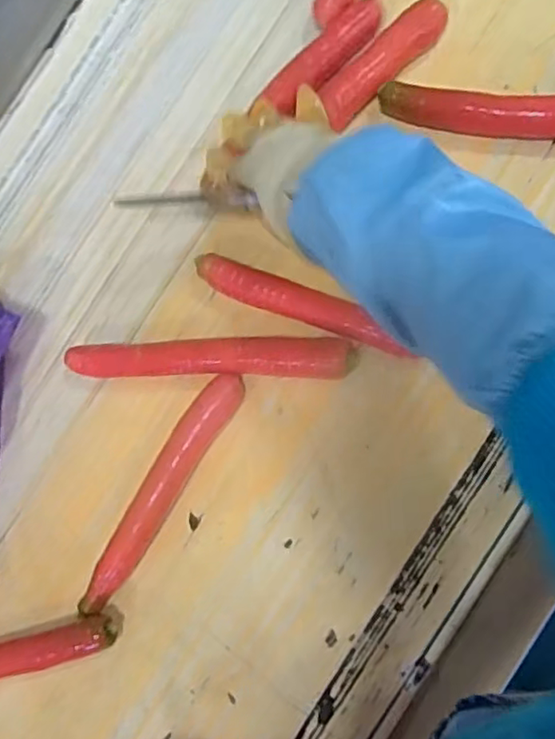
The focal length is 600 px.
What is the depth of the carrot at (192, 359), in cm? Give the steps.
Edge pixels: (63, 357), (354, 357)
Actual span ≈ 27.0 cm
Span in the image = 354 - 63 = 291 px
Depth = focal length * actual span / span in the image = 600 * 27.0 / 291 = 55.7 cm
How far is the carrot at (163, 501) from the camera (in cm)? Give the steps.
Edge pixels: (233, 374), (80, 614)
Actual span ≈ 26.3 cm
Span in the image = sqrt((233 - 80)^2 + (614 - 374)^2) = 285 px
Depth = focal length * actual span / span in the image = 600 * 26.3 / 285 = 55.4 cm
